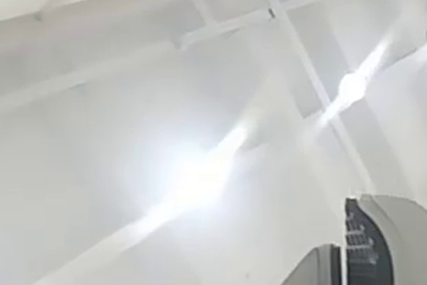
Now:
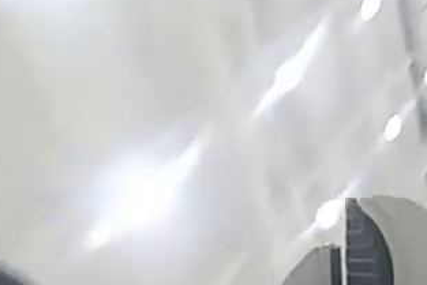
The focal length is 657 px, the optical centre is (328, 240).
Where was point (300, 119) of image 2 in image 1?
out of view
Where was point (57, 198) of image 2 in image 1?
out of view
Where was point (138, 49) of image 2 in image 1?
[290, 248]
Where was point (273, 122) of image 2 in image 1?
out of view
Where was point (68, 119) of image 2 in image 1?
out of view
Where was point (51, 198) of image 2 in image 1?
out of view
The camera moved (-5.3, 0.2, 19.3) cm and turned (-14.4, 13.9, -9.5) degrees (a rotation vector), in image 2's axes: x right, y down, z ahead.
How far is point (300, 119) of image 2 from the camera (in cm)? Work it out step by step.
In image 1: out of view, so can't triangulate
Depth ≈ 531.4 cm
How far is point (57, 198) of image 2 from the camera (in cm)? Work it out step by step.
In image 1: out of view, so can't triangulate
Depth ≈ 407.9 cm
